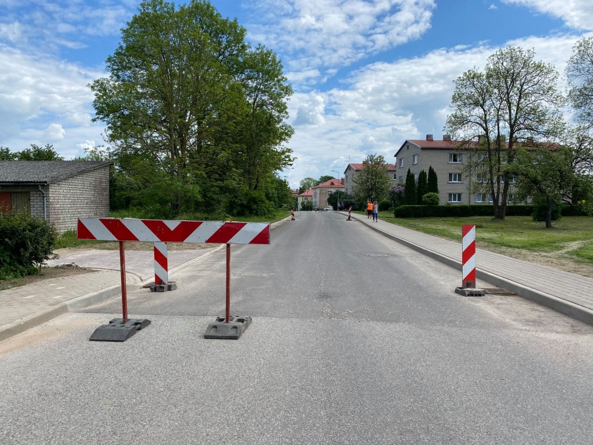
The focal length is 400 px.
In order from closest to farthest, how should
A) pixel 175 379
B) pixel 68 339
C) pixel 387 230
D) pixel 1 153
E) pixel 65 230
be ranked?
pixel 175 379
pixel 68 339
pixel 65 230
pixel 387 230
pixel 1 153

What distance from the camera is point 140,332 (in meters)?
5.04

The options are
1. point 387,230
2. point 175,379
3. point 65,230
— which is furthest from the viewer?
point 387,230

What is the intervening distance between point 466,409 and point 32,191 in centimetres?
1831

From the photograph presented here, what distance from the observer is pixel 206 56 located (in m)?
19.0

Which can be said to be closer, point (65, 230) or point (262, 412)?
point (262, 412)

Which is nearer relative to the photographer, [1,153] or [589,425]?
[589,425]

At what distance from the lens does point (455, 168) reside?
181 ft

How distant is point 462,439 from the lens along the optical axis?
2.74 metres

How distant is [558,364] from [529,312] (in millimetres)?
2263

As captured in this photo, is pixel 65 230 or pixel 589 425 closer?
pixel 589 425

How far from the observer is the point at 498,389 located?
3.50 metres

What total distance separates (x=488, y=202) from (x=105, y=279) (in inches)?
2061

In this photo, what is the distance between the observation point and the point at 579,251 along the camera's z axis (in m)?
12.6

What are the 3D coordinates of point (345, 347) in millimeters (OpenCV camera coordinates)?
(544, 1389, 4492)

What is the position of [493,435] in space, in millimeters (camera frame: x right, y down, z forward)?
(1361, 1473, 2795)

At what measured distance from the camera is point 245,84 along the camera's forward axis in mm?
31953

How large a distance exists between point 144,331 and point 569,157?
26.1m

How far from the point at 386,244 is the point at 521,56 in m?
22.3

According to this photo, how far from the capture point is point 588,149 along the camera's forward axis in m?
25.8

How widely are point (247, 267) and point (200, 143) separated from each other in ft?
41.5

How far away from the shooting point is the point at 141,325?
16.8 feet

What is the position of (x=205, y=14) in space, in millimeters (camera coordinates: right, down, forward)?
(-6500, -14931, 28953)
